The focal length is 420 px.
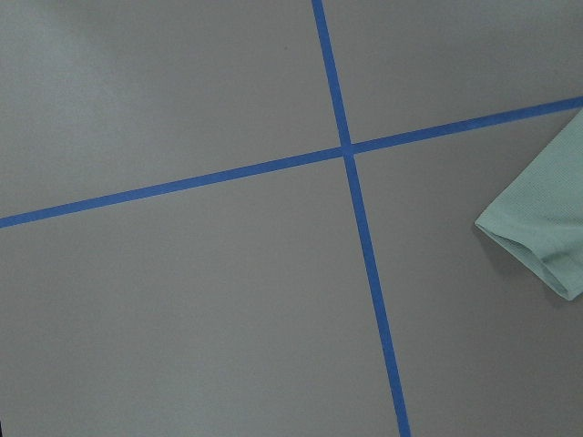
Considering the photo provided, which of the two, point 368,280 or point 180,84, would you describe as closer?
point 368,280

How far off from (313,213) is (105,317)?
0.769 feet

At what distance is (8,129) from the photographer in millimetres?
446

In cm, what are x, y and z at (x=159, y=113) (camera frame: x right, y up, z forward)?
(-13.4, 11.0, 43.1)

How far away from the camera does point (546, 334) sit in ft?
1.274

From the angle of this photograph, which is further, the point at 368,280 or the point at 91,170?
the point at 91,170

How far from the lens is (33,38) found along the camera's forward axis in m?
0.448

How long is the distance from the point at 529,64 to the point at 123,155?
1.336 ft

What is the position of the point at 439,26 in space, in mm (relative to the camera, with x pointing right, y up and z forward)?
(143, 188, 410)

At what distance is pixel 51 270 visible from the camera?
434 millimetres

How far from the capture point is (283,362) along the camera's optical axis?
1.341ft

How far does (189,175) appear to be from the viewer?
16.75 inches

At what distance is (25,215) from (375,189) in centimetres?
36.0

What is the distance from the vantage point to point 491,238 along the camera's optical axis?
39.5 cm

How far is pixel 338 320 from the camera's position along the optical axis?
0.406 meters

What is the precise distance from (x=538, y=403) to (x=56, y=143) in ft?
1.755

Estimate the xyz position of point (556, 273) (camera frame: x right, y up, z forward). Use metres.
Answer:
(0.239, -0.048, 0.382)

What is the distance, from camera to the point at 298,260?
1.351 ft

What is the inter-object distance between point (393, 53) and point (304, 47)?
8.8 centimetres

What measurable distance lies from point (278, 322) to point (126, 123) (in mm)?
254

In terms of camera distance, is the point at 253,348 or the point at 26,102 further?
the point at 26,102
